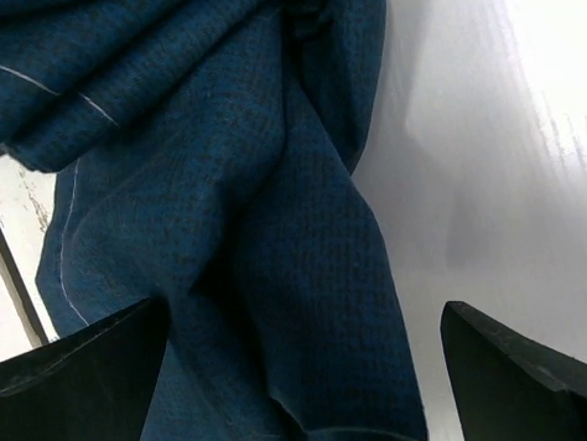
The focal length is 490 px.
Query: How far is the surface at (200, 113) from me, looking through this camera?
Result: 12 cm
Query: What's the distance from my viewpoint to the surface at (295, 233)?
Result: 11 cm
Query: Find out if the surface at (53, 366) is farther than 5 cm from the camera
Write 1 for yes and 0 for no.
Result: 1
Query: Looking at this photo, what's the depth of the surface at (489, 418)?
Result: 10 cm
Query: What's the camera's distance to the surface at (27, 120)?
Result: 10 cm
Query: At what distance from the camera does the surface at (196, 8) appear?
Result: 11 cm
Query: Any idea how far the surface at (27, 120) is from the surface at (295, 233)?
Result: 6 cm
